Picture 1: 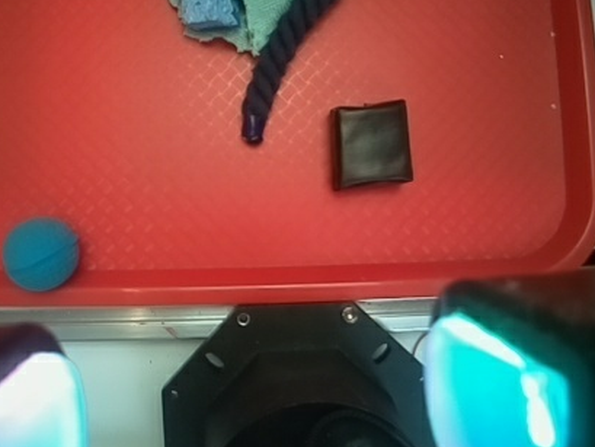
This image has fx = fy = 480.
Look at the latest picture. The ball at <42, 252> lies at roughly 23.3 centimeters from the camera.
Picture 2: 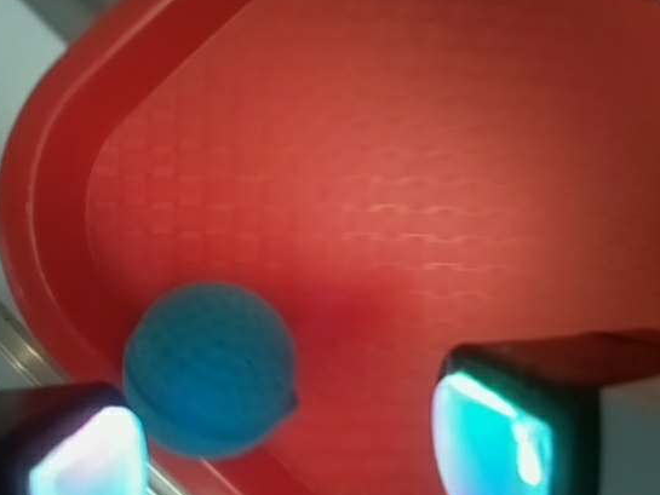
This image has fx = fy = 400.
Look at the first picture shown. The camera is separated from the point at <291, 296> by 26.9 centimeters.
